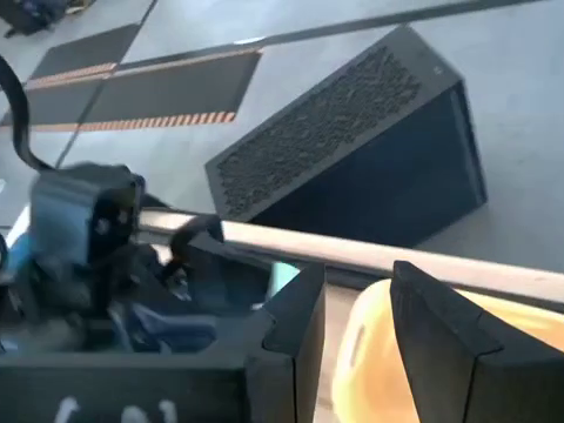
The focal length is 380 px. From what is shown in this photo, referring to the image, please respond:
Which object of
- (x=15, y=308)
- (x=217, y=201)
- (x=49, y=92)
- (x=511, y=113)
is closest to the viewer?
(x=15, y=308)

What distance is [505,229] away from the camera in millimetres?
1094

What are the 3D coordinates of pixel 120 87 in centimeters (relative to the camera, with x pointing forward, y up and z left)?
(279.7, 86.4, 111.5)

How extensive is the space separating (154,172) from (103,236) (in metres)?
1.999

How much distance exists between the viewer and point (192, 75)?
2391mm

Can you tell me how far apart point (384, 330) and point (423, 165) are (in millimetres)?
665

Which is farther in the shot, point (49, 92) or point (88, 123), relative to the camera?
point (49, 92)

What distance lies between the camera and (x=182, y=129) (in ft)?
7.092

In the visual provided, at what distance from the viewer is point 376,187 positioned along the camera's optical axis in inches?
34.69

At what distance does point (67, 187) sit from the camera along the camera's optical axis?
0.205 m

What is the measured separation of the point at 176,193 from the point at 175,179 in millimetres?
94

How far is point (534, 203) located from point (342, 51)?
115.5cm

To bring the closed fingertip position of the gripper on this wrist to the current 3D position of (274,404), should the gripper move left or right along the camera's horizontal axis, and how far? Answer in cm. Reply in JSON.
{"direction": "left", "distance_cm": 2.4}

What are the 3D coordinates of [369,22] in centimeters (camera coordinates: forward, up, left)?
(182.3, 91.8, -42.8)

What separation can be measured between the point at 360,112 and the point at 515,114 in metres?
0.793

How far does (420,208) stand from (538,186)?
1.424 ft

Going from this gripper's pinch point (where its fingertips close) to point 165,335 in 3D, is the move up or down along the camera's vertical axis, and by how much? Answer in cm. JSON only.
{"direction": "down", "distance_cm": 4.1}

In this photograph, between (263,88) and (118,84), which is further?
(118,84)

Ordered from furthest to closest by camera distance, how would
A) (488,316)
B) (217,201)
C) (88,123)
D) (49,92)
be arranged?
1. (49,92)
2. (88,123)
3. (217,201)
4. (488,316)

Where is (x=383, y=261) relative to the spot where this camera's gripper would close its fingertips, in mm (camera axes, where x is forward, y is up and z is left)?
(220, -24, -67)

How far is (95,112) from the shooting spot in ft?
9.199

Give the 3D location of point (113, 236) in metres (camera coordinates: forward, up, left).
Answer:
(0.218, -0.014, 0.091)

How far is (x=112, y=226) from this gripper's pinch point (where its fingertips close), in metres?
0.158

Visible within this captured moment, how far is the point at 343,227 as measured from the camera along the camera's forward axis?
0.956 metres

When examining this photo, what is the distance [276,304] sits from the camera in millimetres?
78

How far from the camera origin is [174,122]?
2.239 meters

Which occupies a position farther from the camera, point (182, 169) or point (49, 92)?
point (49, 92)
